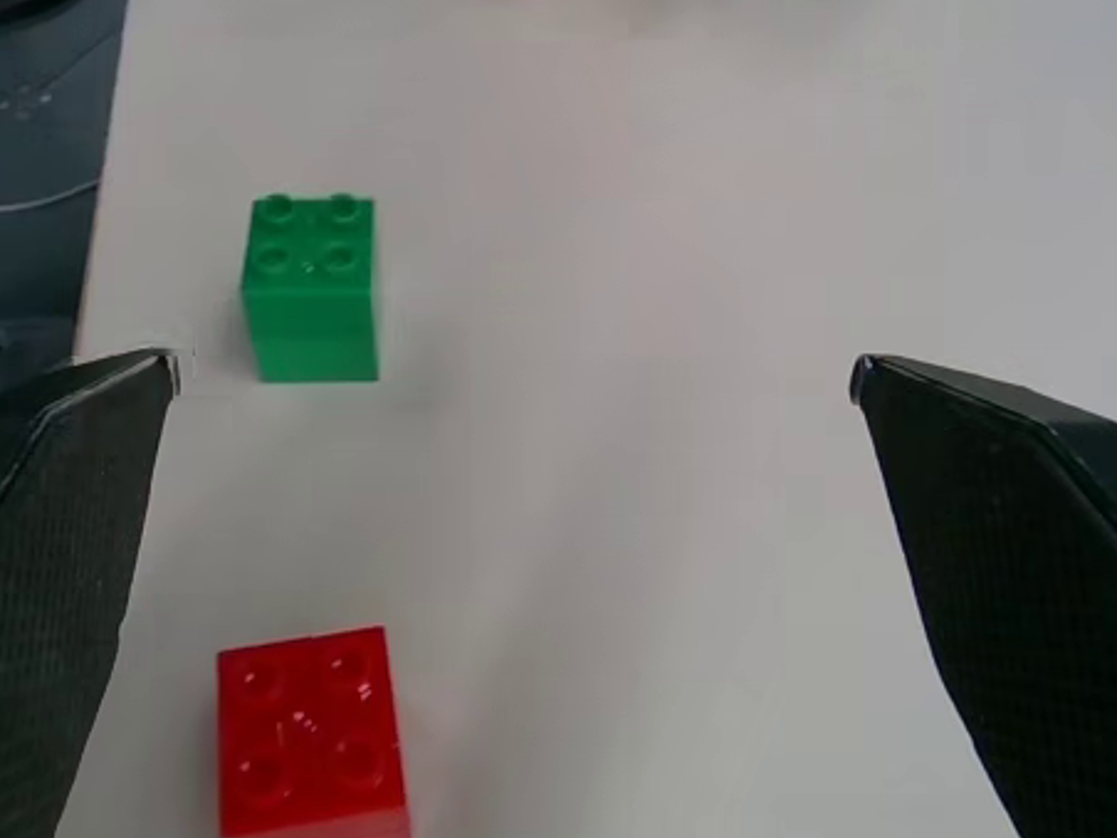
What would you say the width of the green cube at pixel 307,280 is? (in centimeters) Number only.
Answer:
2.9
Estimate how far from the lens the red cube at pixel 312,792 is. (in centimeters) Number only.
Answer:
15.9
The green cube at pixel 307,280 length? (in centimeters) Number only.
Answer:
4.6
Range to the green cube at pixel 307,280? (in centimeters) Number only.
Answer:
22.5
